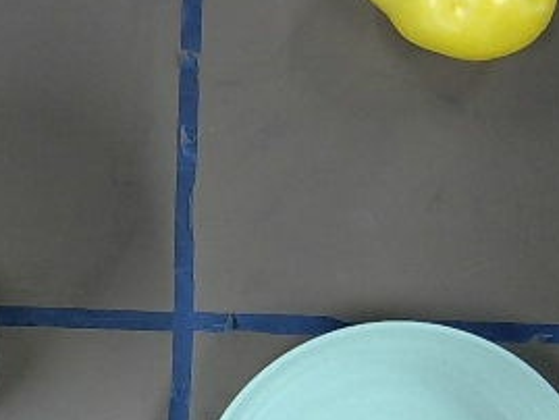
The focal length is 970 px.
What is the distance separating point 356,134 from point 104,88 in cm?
12.9

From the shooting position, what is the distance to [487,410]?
1.601 ft

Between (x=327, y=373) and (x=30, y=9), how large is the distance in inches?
9.26

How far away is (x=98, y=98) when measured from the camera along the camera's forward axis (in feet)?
1.605

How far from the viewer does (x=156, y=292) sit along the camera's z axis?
1.596 ft

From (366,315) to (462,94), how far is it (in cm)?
12.0

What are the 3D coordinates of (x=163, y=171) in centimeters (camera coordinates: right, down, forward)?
(-5.9, -2.0, 49.0)

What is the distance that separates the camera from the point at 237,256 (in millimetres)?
492

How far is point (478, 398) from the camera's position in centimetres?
48.7

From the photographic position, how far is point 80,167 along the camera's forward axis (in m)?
0.486

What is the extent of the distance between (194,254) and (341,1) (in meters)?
0.146

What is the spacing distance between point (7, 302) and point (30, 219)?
4.4cm

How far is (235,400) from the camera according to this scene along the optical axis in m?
0.463

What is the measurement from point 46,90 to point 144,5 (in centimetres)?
6.5

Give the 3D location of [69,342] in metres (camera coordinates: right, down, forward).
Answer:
(-0.106, 0.067, 0.481)

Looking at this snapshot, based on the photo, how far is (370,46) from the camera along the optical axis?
0.504 metres

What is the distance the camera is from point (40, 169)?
48.4 cm

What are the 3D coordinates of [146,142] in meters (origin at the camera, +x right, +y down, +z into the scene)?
(-0.067, -0.034, 0.490)
